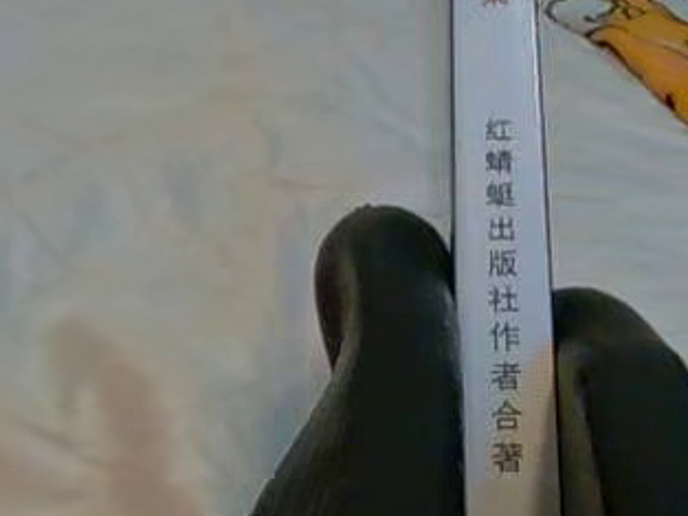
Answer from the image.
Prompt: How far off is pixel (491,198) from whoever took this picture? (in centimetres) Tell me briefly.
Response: Approximately 9.1cm.

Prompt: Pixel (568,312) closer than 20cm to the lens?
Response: yes

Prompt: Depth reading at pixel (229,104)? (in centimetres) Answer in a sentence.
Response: I'd say 58.8cm.

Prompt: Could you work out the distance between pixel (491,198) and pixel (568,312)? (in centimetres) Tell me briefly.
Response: Straight line: 1.4cm.

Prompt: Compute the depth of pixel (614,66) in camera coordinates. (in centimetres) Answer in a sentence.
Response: I'd estimate 78.8cm.

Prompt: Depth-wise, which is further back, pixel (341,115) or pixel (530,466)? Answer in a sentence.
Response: Pixel (341,115) lies farther out.

